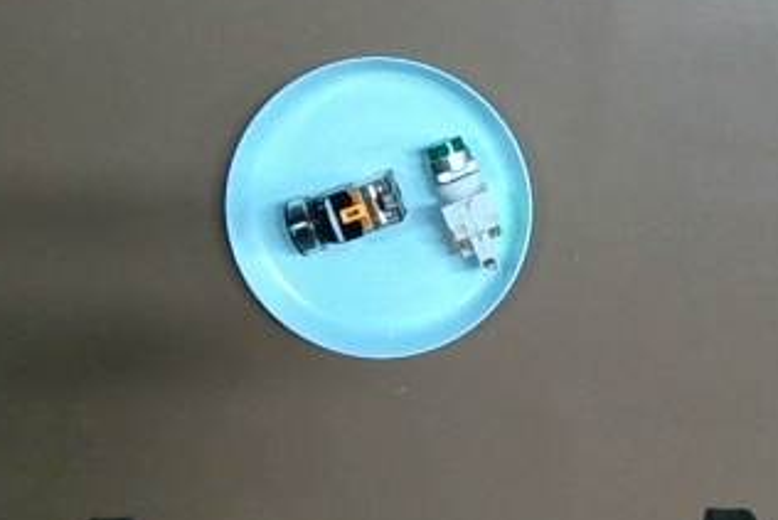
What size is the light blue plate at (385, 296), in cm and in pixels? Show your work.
Physical size: about 18.4 cm
Edges: (242, 139), (515, 275)
Size in pixels = sqrt((515 - 242)^2 + (275 - 139)^2) = 305 px
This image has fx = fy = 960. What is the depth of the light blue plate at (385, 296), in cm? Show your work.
Depth = focal length * physical size / size in pixels = 960 * 18.4 / 305 = 57.9 cm
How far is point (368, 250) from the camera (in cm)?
59.1
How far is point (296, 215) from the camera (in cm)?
56.6
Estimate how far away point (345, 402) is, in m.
0.609
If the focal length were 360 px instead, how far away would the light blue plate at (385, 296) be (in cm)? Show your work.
Depth = focal length * physical size / size in pixels = 360 * 18.4 / 305 = 21.7 cm
